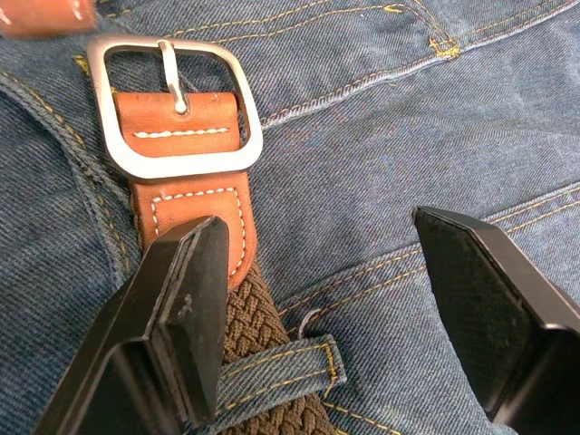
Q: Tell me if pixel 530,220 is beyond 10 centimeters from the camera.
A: yep
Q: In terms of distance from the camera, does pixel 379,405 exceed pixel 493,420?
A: yep
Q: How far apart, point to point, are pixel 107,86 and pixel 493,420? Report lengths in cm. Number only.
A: 12
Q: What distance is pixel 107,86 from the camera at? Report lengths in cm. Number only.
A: 10
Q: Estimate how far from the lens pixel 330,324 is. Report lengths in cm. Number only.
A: 11
